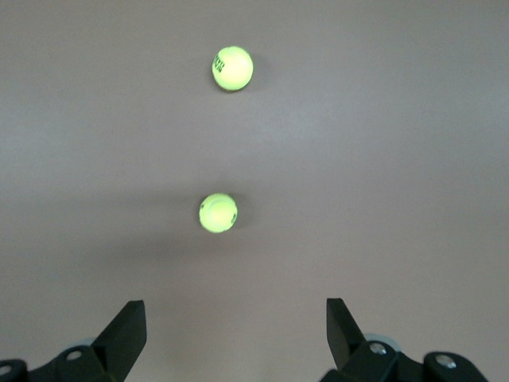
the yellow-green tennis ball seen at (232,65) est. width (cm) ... 7.0
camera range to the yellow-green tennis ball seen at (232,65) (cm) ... 49.5
